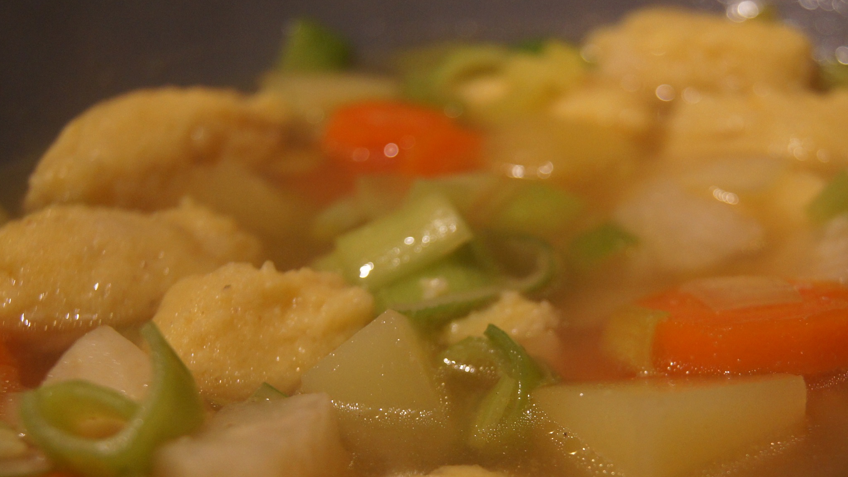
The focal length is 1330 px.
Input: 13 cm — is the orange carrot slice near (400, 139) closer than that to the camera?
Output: nope
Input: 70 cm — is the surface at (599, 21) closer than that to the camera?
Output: yep
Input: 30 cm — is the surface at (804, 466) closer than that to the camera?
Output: yep
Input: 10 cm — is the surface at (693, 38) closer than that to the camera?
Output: nope
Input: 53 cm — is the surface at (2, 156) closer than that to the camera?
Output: yep
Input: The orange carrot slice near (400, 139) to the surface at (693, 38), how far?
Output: roughly 5.9 cm
